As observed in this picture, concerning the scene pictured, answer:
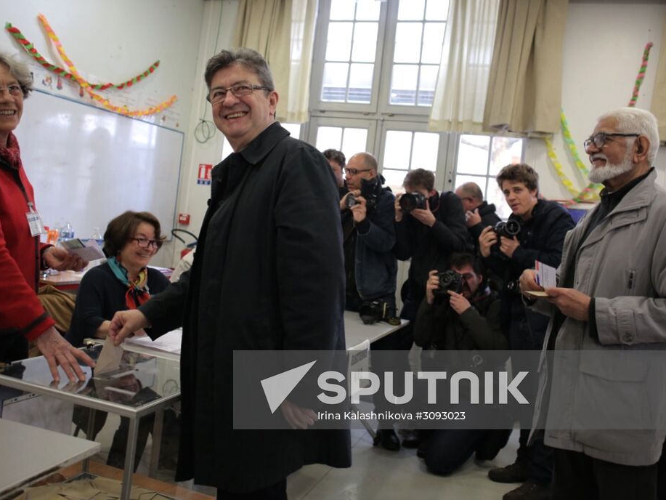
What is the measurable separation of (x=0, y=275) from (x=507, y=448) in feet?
9.14

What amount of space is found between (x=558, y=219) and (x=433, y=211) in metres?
0.75

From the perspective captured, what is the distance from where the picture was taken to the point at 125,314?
1.35 metres

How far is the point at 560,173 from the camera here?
4.29 metres

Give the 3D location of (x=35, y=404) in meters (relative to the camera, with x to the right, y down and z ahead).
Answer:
(-0.75, 0.39, 1.40)

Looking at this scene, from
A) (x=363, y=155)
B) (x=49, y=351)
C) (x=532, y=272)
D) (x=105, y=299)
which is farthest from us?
(x=363, y=155)

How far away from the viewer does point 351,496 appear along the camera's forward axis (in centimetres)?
242

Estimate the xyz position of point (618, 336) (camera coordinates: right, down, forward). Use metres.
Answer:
(0.72, 0.22, 1.45)

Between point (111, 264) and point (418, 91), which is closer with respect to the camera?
point (111, 264)

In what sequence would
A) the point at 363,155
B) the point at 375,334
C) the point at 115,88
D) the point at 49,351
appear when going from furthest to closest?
the point at 115,88, the point at 363,155, the point at 375,334, the point at 49,351

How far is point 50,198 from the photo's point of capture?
3.79 meters

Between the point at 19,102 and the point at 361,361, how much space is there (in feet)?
5.19

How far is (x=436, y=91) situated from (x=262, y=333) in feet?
12.3

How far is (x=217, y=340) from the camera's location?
3.66 ft

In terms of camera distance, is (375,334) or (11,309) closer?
(11,309)

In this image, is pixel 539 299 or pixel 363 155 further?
pixel 363 155

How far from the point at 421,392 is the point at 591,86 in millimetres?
2673

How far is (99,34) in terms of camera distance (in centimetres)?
409

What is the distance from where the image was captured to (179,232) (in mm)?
5253

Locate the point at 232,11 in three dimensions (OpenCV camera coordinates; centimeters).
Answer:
(-92, -218, 515)

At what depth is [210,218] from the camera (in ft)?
4.02

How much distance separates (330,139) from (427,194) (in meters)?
1.96

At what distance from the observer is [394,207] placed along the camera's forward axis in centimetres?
307
